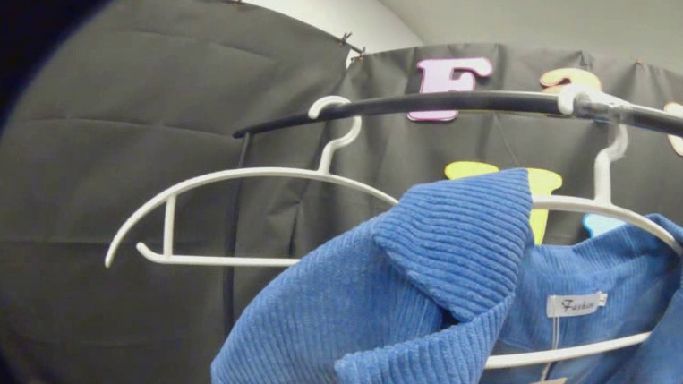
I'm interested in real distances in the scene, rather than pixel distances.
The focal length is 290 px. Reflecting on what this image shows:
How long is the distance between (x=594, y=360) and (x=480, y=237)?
17.3cm

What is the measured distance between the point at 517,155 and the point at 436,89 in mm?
422

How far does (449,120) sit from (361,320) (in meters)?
0.95

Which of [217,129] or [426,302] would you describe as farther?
[217,129]

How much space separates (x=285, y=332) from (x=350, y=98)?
1.22 m

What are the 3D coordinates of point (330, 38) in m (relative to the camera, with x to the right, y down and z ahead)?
(-0.106, -0.921, 1.310)

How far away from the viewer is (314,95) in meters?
1.22

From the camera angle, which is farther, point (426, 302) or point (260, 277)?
point (260, 277)

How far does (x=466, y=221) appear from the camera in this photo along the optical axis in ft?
0.35

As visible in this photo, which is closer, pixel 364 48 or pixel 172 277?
pixel 172 277

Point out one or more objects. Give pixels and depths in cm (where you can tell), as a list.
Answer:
- black rail (458, 106): 20.6 cm
- white hanger (601, 207)
- empty hanger (234, 214)
- blue jacket (333, 339): 11.4 cm

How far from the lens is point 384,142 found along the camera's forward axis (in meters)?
1.04

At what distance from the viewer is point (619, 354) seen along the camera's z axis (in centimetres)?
10.2

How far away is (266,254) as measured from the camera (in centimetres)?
101.8

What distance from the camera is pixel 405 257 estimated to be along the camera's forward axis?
0.347 ft

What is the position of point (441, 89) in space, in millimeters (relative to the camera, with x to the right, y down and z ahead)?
(346, -452, 970)

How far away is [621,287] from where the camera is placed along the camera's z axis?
12.3cm

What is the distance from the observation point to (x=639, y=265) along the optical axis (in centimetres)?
12.2
